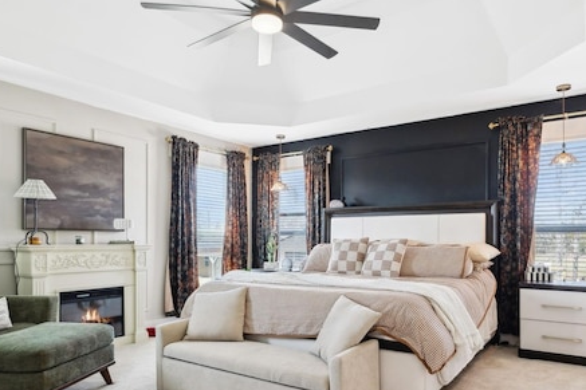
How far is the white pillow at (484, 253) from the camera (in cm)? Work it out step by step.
Edges: (467, 254), (500, 251)
Real size ≈ 33.3 cm
Size in the image = √((500 − 467)² + (254 − 251)²) = 33 px
Focal length ≈ 430 px
Depth = focal length × real size ÷ size in the image = 430 × 33.3 ÷ 33 = 433.9 cm
